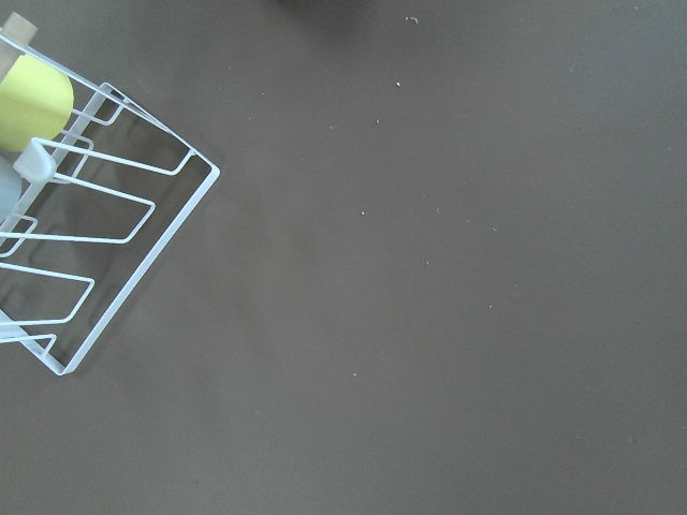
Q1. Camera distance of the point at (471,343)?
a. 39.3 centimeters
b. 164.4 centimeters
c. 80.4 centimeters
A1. a. 39.3 centimeters

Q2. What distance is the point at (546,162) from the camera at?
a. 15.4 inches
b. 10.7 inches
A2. a. 15.4 inches

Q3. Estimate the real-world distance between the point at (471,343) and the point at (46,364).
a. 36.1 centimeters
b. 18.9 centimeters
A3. a. 36.1 centimeters

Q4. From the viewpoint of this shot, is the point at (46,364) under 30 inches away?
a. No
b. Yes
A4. b. Yes

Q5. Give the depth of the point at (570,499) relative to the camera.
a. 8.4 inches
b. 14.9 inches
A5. b. 14.9 inches

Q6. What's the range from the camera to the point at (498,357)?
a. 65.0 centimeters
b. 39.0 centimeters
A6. b. 39.0 centimeters

